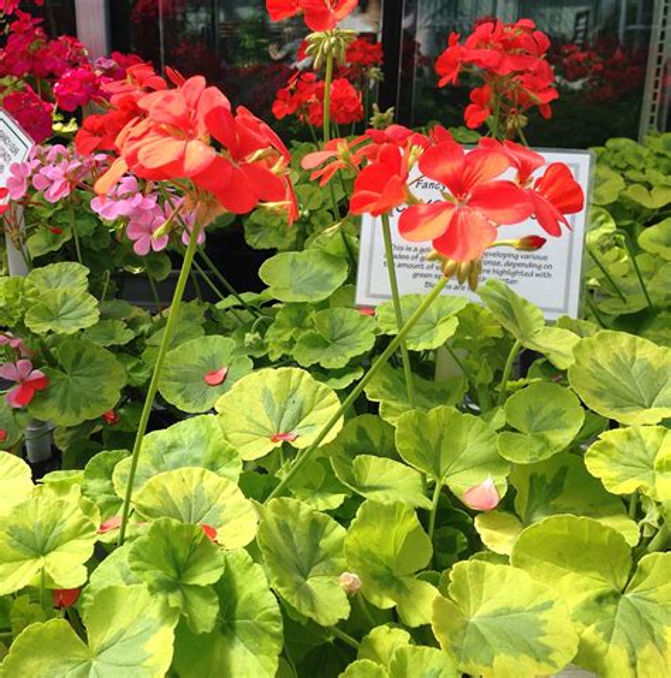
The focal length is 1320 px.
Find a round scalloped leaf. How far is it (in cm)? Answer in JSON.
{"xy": [305, 559], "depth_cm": 60.0}
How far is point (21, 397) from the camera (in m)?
0.845
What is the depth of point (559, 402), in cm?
70.4
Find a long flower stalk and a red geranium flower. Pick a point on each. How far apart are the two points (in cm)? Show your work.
Long flower stalk: pixel (157, 371), depth ≈ 56.3 cm
Red geranium flower: pixel (465, 201), depth ≈ 54.3 cm
Offset in the image plane ≈ 14.7 cm
Depth offset = 56.3 − 54.3 = 2.0 cm
Straight-line distance = √(offset in the image plane² + depth offset²) = √(14.7² + 2.0²) = 14.8 cm
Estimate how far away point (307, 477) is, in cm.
68.7
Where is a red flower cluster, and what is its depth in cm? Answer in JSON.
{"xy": [459, 181], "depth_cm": 55.1}
